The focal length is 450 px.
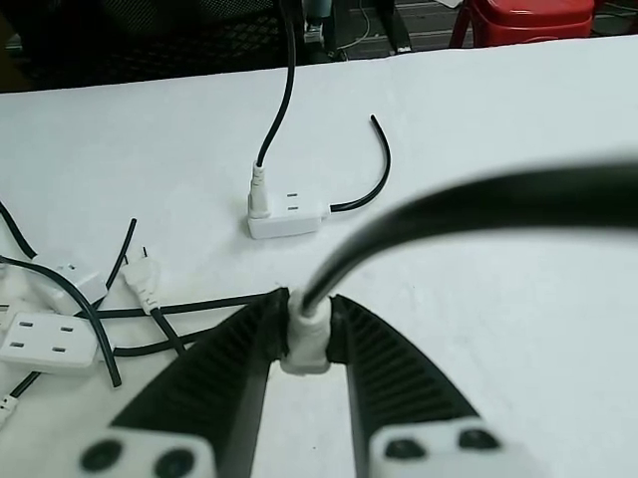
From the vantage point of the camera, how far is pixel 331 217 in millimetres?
316

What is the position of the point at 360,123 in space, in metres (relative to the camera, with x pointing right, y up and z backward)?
(0.026, 0.096, -0.373)

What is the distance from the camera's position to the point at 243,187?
337 mm

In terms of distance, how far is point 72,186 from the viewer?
13.59 inches

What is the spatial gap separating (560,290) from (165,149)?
0.305 m

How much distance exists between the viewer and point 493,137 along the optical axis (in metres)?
0.356

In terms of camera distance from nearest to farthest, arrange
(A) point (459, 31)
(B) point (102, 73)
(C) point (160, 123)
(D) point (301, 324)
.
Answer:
(D) point (301, 324) → (C) point (160, 123) → (B) point (102, 73) → (A) point (459, 31)

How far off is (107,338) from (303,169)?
177 mm

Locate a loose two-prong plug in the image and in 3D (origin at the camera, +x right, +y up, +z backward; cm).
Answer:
(145,279), at (-11.6, -2.5, -28.4)

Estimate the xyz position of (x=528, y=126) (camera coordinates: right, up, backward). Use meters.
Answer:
(0.160, 0.090, -0.362)

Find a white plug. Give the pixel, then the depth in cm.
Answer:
(305, 337), 12.6 cm

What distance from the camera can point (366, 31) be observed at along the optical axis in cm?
142.5

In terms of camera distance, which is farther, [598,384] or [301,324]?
[598,384]

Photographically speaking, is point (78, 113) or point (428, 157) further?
point (78, 113)

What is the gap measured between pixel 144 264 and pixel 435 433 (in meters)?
0.252

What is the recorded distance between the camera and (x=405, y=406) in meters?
0.090

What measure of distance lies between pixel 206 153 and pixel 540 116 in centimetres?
27.2

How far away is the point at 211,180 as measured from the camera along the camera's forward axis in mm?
342

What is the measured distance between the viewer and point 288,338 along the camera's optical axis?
131mm
